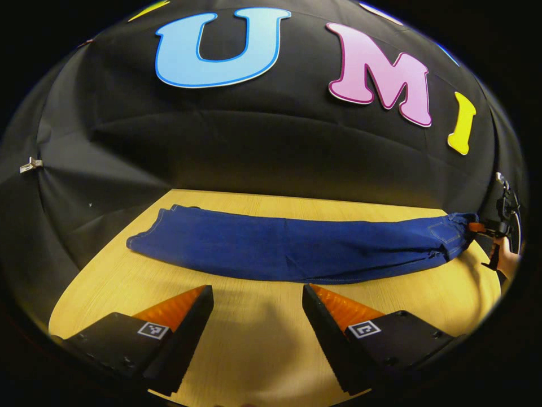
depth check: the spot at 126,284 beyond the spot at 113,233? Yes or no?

No.

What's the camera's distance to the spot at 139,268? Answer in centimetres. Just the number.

22.9

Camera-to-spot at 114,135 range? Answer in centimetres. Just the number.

35.5

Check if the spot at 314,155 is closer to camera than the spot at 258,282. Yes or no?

No.

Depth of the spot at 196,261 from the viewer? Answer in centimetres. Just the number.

26.0

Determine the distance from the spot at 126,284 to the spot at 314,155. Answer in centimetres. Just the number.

51.3

